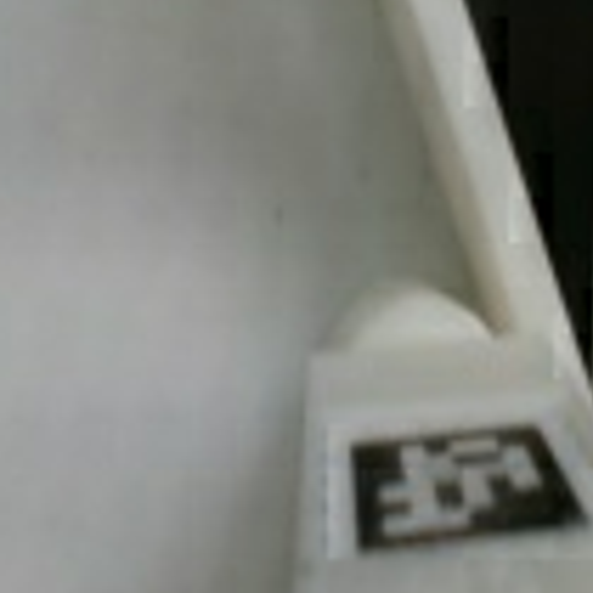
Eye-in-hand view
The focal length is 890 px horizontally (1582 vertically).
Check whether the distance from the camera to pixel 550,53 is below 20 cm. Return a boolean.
true
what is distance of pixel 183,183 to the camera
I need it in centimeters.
14.6
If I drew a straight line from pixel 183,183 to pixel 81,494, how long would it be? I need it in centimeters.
3.2
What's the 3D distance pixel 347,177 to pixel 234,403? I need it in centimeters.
2.8
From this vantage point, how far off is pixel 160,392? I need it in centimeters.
14.7
